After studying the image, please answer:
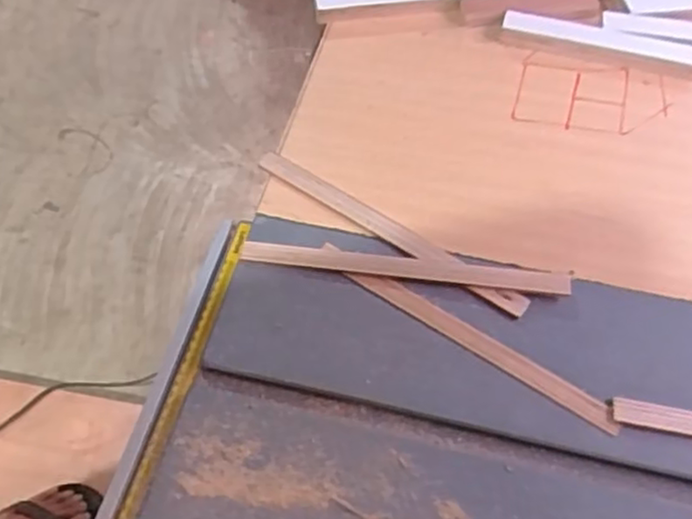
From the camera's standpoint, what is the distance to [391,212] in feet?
2.085

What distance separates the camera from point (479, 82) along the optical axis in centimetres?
72.6

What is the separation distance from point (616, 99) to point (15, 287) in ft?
4.436

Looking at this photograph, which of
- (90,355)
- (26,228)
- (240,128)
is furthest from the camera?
(240,128)

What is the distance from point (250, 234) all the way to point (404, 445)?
0.755 ft

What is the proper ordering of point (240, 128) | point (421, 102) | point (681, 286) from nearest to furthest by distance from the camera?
point (681, 286) → point (421, 102) → point (240, 128)

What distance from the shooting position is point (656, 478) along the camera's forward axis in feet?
1.676

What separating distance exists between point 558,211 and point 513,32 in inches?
9.23

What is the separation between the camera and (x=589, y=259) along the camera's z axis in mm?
607

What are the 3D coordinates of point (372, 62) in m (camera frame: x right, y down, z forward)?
(0.029, -0.212, 0.749)

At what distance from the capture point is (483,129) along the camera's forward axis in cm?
69.6

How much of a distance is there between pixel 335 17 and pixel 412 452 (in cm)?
48.5

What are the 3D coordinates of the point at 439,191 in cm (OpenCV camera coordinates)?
(8.8, -6.4, 65.4)

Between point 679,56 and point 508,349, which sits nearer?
point 508,349

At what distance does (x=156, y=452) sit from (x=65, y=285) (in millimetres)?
1140

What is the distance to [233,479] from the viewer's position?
1.651ft

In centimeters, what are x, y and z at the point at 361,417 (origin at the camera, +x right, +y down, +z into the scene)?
(1.2, 12.3, 54.1)

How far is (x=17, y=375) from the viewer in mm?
1424

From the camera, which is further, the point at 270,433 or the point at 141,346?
the point at 141,346

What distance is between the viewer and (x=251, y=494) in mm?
499

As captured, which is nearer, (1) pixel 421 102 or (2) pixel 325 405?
(2) pixel 325 405

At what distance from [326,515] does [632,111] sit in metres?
0.496

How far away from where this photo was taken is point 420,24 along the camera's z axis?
0.773 metres
